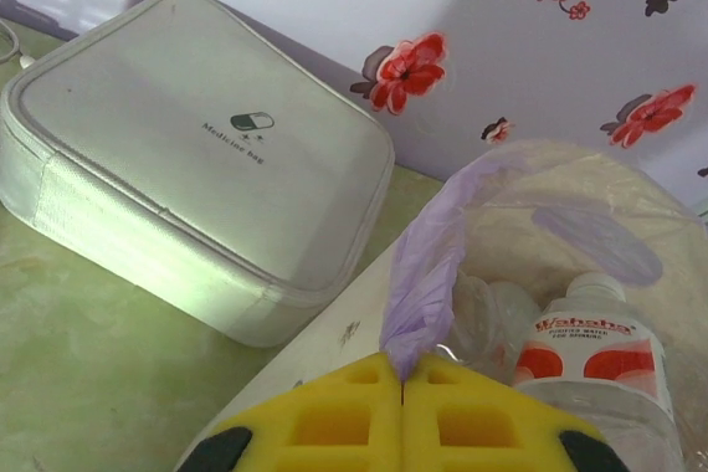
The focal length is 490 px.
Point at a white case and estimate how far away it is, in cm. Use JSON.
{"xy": [172, 149], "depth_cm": 34.0}
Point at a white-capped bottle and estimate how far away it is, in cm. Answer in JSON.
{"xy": [591, 358], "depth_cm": 19.8}
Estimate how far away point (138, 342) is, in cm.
34.5
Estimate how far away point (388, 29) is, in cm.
49.5
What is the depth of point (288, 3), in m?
0.461
